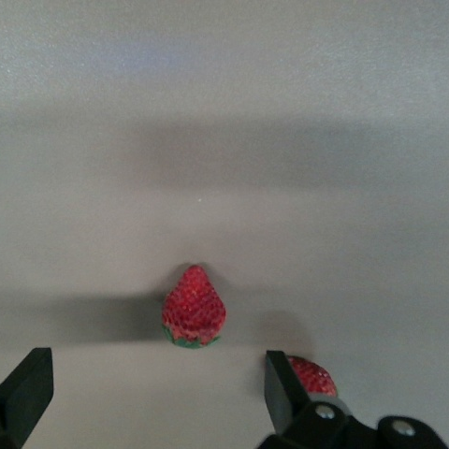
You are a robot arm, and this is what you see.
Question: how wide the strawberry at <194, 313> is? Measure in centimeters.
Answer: 3.0 centimeters

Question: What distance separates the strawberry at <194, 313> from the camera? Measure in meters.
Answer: 0.168 meters

